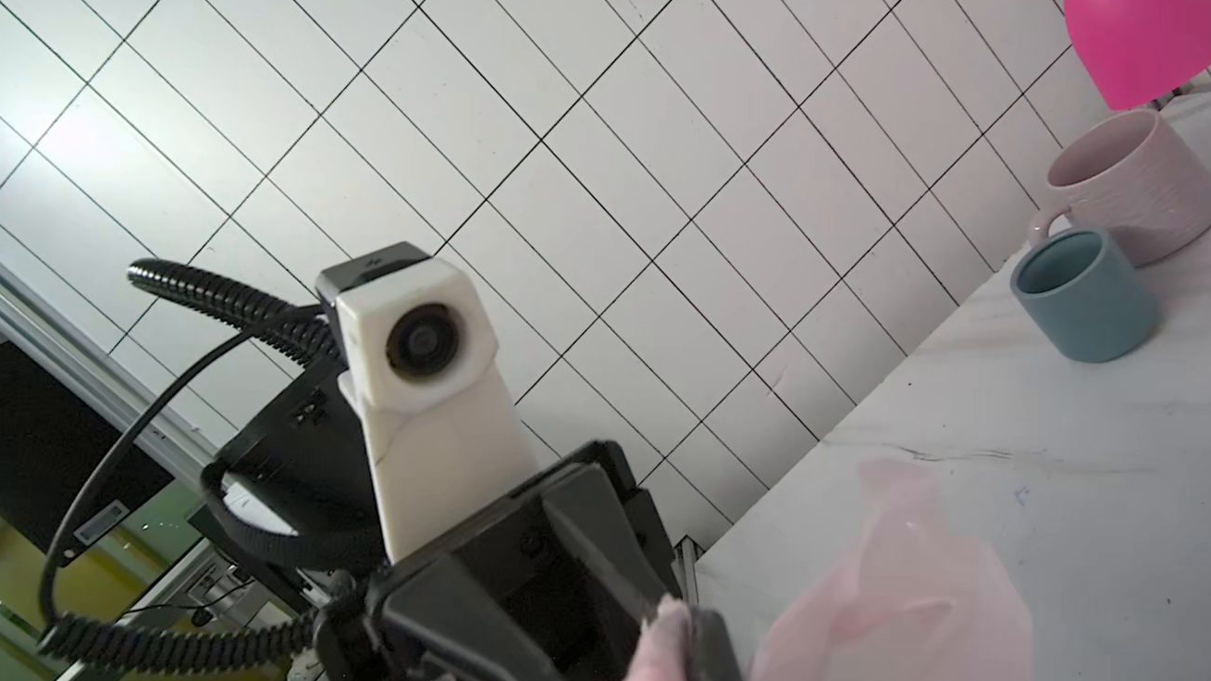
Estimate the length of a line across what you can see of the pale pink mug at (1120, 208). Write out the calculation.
True span ≈ 11.5 cm
Edge pixels: (1068, 147), (1163, 257)
Apparent span = sqrt((1163 - 1068)^2 + (257 - 147)^2) = 145 px
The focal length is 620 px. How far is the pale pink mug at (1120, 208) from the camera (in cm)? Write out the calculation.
Distance from the camera = focal length * true span / apparent span = 620 * 11.5 / 145 = 49.2 cm
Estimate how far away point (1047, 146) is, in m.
0.71
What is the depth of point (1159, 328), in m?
0.45
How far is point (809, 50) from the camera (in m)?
0.66
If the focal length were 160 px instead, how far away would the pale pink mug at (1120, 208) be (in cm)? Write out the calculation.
Distance from the camera = focal length * true span / apparent span = 160 * 11.5 / 145 = 12.7 cm
